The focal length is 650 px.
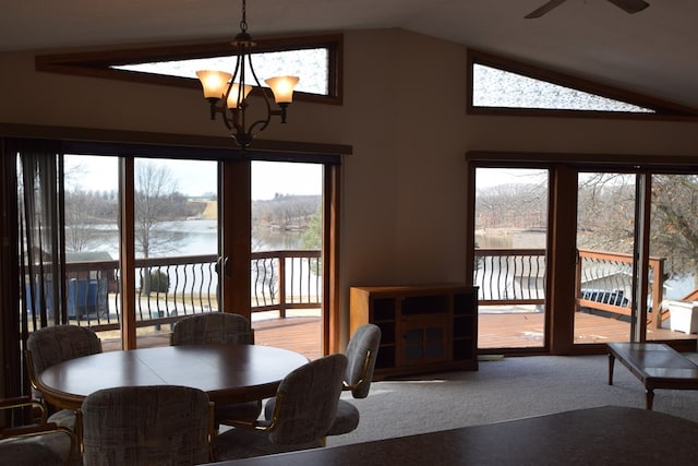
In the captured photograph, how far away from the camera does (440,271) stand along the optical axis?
6.05m

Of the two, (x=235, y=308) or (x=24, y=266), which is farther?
(x=235, y=308)

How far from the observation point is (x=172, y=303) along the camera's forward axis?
4992mm

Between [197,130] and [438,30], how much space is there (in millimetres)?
2300

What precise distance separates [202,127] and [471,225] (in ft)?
8.73

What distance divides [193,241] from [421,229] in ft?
6.85

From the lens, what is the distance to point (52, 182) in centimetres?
421

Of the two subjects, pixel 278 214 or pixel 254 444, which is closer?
pixel 254 444

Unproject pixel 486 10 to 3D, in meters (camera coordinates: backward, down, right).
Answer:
(-4.97, -1.69, 1.05)

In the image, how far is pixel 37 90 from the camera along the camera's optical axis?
427 cm

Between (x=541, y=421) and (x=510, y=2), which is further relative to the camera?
(x=510, y=2)

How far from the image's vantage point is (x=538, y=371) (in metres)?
5.76

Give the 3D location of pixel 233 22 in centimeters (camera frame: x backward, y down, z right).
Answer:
(-434, -140, -77)

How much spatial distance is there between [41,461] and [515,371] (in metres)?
4.10

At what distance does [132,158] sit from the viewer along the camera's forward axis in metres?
4.70

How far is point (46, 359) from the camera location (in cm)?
340

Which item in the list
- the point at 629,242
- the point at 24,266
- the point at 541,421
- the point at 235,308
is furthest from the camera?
the point at 629,242

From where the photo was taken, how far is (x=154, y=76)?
473cm

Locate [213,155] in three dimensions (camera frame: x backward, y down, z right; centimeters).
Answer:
(-500, -59, -104)

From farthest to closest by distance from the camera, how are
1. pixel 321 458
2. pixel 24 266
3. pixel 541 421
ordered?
1. pixel 24 266
2. pixel 541 421
3. pixel 321 458

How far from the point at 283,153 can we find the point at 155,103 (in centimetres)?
109

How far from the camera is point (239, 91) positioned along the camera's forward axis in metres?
3.29

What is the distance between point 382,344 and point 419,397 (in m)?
0.65
